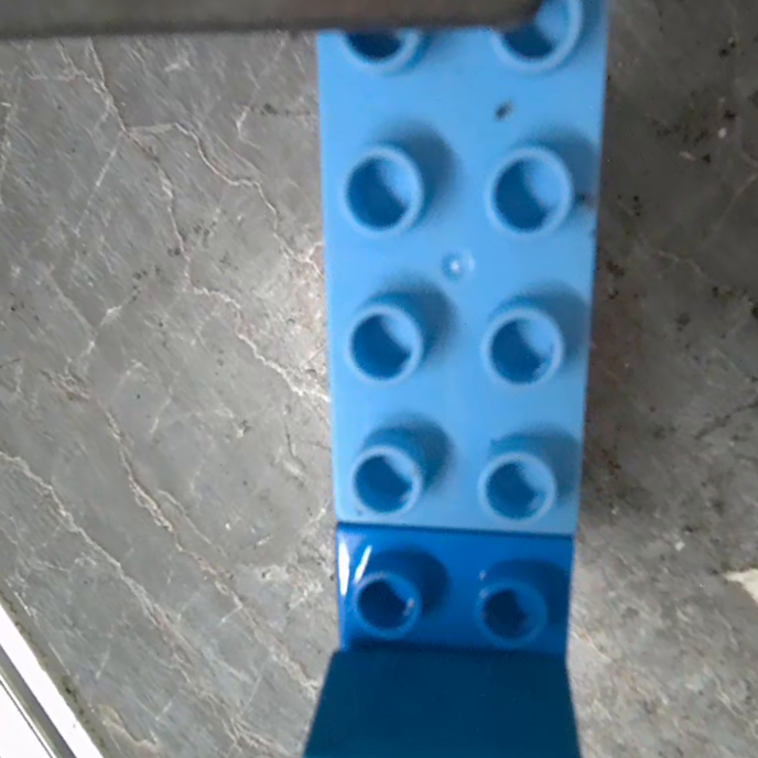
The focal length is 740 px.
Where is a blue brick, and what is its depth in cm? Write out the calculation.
Pixel: (461, 121)
Endpoints: (326, 226), (594, 239)
Size in the image = √((594 - 326)² + (239 - 226)²) = 268 px
Actual size ≈ 3.0 cm
Depth = focal length · actual size / size in the image = 740 · 3.0 / 268 = 8.3 cm
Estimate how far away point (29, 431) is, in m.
0.215
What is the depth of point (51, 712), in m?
0.236
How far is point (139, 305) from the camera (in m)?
0.195
